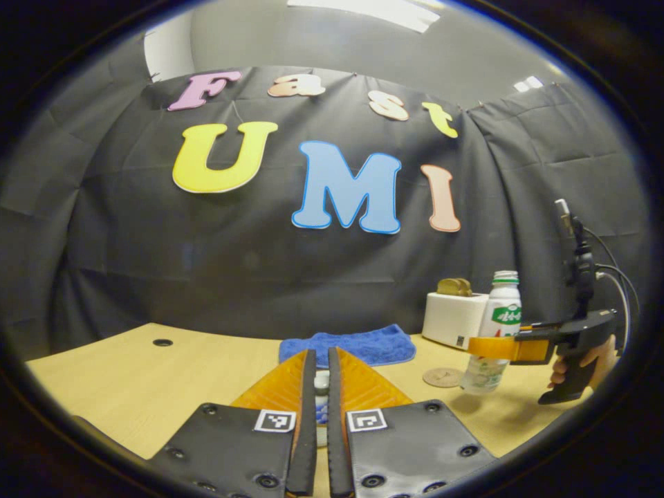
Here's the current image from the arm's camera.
In this image, which is closer: the spot at pixel (227, 343) or the spot at pixel (425, 240)?
A) the spot at pixel (227, 343)
B) the spot at pixel (425, 240)
A) the spot at pixel (227, 343)
depth from camera for the spot at pixel (256, 316)
A) 23.5 in
B) 45.8 in
A) 23.5 in
Depth reading at the spot at pixel (367, 180)?
A) 9.8 in
B) 19.6 in
C) 27.7 in
D) 13.9 in
C) 27.7 in
What's the distance from my viewpoint to the spot at pixel (485, 176)?
A) 70.3 in
B) 33.1 in
C) 48.3 in
B) 33.1 in
i need the depth for the spot at pixel (357, 224)
A) 18.2 in
B) 27.0 in
C) 59.5 in
D) 40.1 in
B) 27.0 in
The spot at pixel (384, 296) is how far from the camera?
A) 27.1 in
B) 45.0 in
A) 27.1 in
